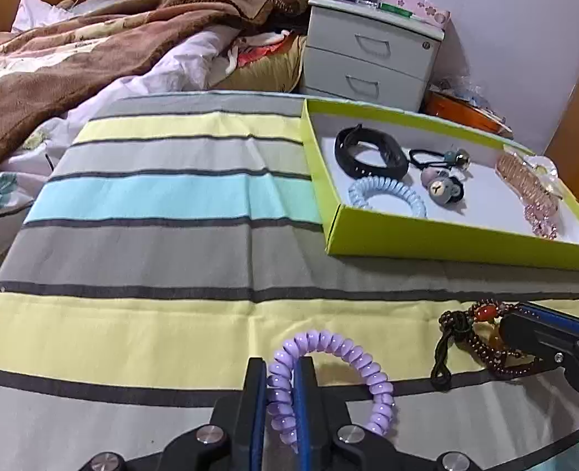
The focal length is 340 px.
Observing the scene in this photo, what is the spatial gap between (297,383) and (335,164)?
0.189 meters

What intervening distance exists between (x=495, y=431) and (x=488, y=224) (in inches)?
6.47

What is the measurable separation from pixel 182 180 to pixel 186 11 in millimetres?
860

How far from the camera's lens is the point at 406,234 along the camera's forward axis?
0.178 meters

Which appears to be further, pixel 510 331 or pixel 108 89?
pixel 108 89

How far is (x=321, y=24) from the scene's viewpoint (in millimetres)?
878

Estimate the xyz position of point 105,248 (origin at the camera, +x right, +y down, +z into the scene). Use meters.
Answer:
(-0.101, 0.005, 0.169)

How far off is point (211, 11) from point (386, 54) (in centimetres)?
49.6

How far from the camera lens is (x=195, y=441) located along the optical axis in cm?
6.8

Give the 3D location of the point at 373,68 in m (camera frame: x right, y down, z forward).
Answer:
(0.249, -0.506, 0.915)

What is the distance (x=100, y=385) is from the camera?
116 millimetres

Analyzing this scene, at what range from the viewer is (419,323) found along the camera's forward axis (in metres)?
0.164

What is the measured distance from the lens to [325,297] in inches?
6.54

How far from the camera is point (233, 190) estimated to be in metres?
0.217

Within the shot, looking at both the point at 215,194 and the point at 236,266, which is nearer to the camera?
the point at 236,266

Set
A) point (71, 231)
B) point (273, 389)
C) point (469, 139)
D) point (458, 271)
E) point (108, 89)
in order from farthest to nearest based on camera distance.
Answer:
point (108, 89)
point (469, 139)
point (458, 271)
point (71, 231)
point (273, 389)

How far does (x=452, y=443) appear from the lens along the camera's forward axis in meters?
0.119
